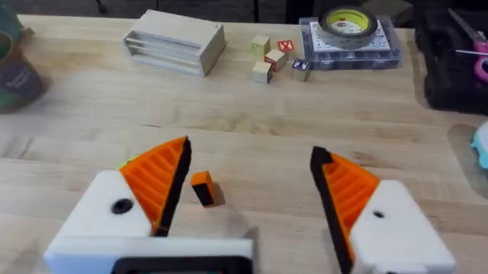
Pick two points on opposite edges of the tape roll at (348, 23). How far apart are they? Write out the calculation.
Actual span ~ 10.5 cm
Opposite edges: (321, 27), (377, 27)
Span in pixels = 377 - 321 = 56 px
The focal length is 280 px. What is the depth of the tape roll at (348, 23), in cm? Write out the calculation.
Depth = focal length * actual span / span in pixels = 280 * 10.5 / 56 = 52.5 cm
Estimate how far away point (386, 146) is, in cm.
45.9
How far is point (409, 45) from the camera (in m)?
0.591
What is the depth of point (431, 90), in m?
0.483
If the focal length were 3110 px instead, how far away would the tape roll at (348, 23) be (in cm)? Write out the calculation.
Depth = focal length * actual span / span in pixels = 3110 * 10.5 / 56 = 583.1 cm
